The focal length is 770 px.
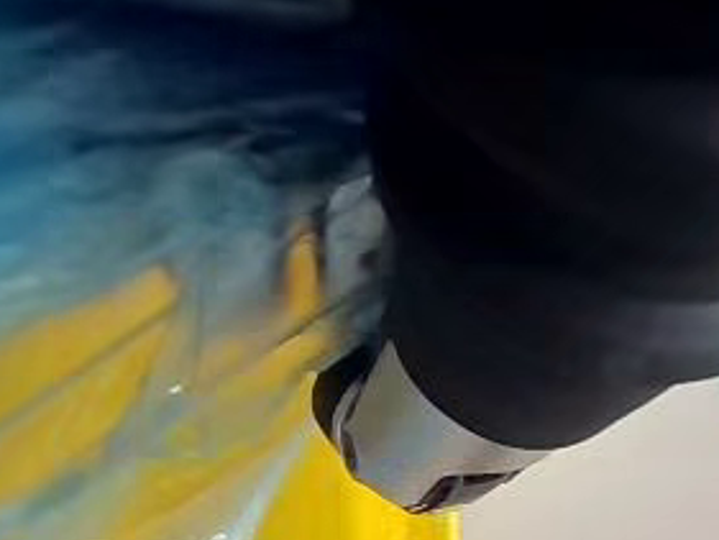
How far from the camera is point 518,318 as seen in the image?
0.079 meters

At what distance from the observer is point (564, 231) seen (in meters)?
0.069

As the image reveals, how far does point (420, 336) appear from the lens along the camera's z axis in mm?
96

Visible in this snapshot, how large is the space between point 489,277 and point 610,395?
24 mm

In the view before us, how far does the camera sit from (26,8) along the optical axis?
14.1cm

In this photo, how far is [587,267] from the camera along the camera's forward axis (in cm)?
7.2

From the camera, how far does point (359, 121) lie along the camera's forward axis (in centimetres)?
14.1

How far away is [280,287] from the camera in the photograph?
16.0 cm

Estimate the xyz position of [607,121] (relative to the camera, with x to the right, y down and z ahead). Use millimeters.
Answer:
(19, -11, 61)

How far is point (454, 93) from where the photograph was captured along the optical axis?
0.069 metres

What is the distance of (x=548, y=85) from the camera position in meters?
0.062

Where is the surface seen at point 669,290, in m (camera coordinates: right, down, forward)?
(0.029, 0.002, 0.072)

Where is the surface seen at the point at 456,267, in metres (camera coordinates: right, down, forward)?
(0.010, 0.000, 0.079)
